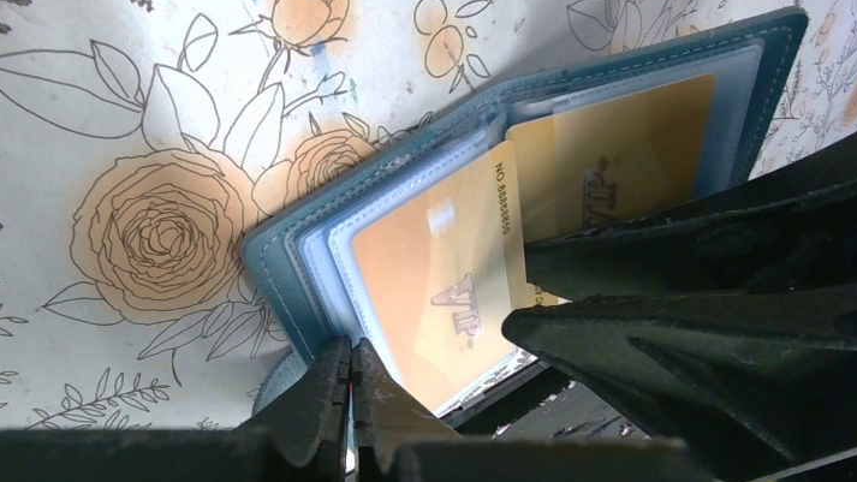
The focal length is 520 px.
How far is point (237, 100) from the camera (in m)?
0.107
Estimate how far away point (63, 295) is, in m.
0.105
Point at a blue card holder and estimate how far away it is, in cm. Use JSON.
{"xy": [766, 36], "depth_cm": 13.0}
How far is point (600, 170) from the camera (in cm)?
15.3
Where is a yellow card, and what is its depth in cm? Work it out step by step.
Position in the image: (609, 153)
Endpoints: (519, 185), (704, 137)
Apparent span = √((704 − 519)² + (185 − 137)²) = 191 px
Real span ≈ 5.6 cm
Depth = focal length × real span ÷ apparent span = 520 × 5.6 ÷ 191 = 15.2 cm
